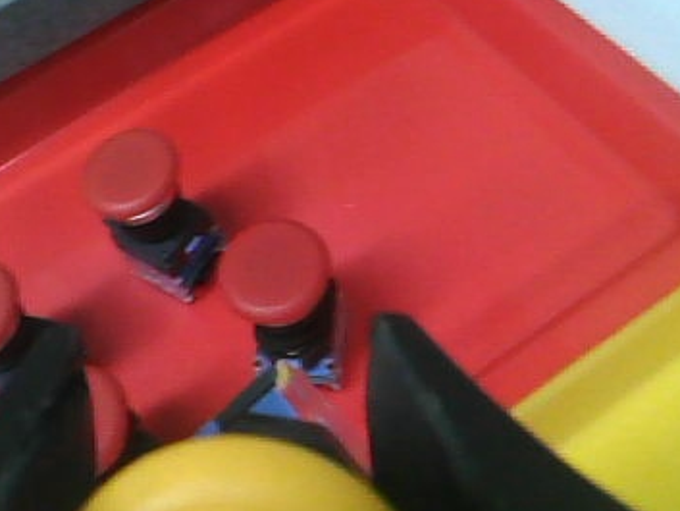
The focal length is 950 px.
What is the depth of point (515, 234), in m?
0.384
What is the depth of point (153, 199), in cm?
34.7
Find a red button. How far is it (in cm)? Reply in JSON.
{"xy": [274, 274], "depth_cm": 31.3}
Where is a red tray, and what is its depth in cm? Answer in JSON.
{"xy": [365, 80], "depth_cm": 44.5}
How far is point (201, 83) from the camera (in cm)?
46.6
